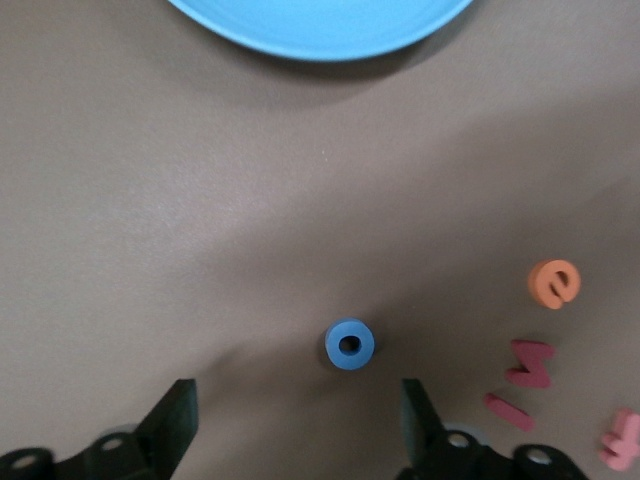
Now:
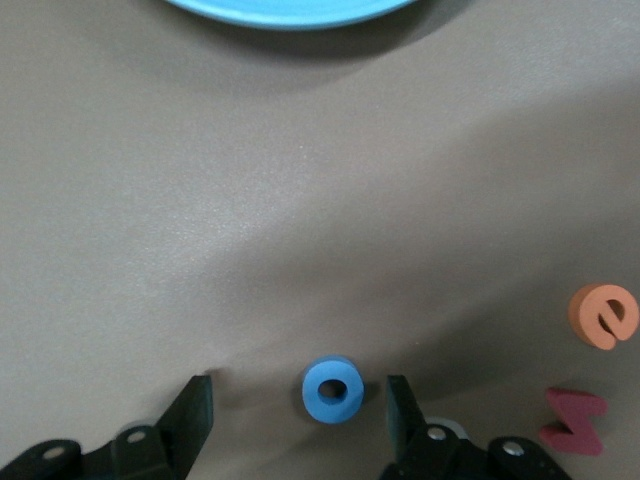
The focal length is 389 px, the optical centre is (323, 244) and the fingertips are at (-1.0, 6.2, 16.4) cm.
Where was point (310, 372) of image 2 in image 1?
[332, 331]
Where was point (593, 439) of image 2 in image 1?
[544, 376]
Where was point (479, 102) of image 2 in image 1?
[463, 116]
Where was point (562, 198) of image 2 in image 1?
[525, 191]
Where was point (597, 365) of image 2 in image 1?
[548, 321]
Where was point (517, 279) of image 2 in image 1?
[489, 256]
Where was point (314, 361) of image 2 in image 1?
[333, 323]
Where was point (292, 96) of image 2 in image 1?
[315, 110]
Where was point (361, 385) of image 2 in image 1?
[372, 339]
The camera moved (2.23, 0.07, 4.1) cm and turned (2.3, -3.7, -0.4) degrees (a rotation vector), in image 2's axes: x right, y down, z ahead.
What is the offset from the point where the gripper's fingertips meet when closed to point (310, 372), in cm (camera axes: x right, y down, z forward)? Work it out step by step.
Match in image 1: (332, 331)
Lens distortion: small
Corrected for the turn = (332, 331) rotated by (-2.3, 3.7, 0.4) degrees = (357, 348)
Disparity in x = 357 − 310 = 47 px
Pixels from centre = 357 − 323 = 34 px
Depth = (focal length × move right − pixels from centre × move ahead) ÷ disparity = (389 × 2.23 − 34 × 4.1) ÷ 47 = (867.47 − 139.4) ÷ 47 = 728.07 ÷ 47 = 15.5 cm
Right of the camera = (x − centre x) × depth ÷ focal length = (310 − 323) × 15.5 ÷ 389 = -0.5 cm
Down from the camera = (y − centre y) × depth ÷ focal length = (372 − 244) × 15.5 ÷ 389 = 5.1 cm
From the fingertips = (right, down, depth) − fingertips = (-0.5, 5.1, 15.5) − (-1.0, 6.2, 16.4) = (0.5, -1.1, -0.9) cm
Between the fingers? maybe
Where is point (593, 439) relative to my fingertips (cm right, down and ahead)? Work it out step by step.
Match in image 1: (544, 376)
Lens distortion: small
Corrected for the turn = (544, 376) rotated by (-2.3, 3.7, 0.4) degrees = (581, 401)
Disparity in y = 401 − 439 = -38 px
Pixels from centre = 401 − 244 = 157 px
Depth = (focal length × move down − pixels from centre × move ahead) ÷ disparity = (389 × 0.07 − 157 × 4.1) ÷ (-38) = (27.23 − 643.7) ÷ (-38) = -616.47 ÷ (-38) = 16.2 cm
Right of the camera ≈ 11.4 cm
Down from the camera ≈ 8.2 cm
From the fingertips = (right, down, depth) − fingertips = (11.4, 8.2, 16.2) − (-1.0, 6.2, 16.4) = (12.4, 2.0, -0.2) cm
Between the fingers? no
